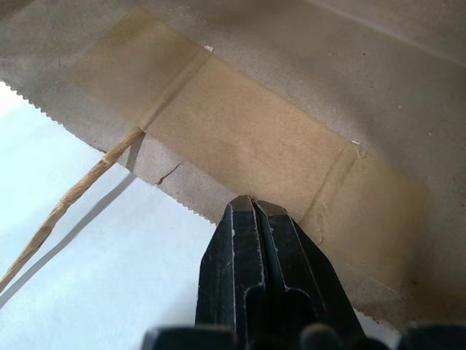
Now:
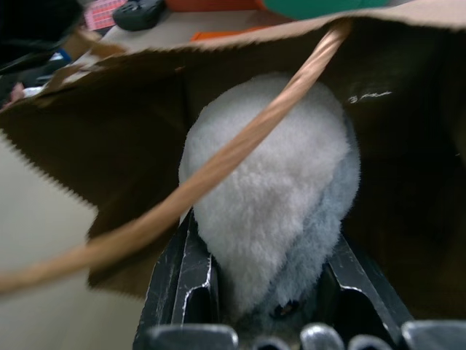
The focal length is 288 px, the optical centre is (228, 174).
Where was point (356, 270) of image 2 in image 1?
on the gripper
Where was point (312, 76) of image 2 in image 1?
out of view
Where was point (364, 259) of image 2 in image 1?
on the gripper
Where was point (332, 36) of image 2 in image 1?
out of view
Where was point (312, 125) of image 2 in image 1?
out of view
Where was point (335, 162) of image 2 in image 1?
out of view
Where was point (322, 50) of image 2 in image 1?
out of view
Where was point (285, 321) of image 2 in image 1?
moved
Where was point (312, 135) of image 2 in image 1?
out of view
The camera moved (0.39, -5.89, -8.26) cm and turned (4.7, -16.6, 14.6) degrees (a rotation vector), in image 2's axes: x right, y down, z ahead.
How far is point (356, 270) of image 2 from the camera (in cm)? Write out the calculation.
Match in image 1: it moves with the camera, so can't triangulate
Depth ≈ 5.8 cm
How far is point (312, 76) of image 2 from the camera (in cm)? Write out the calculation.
Match in image 1: out of view, so can't triangulate
Depth ≈ 6.2 cm
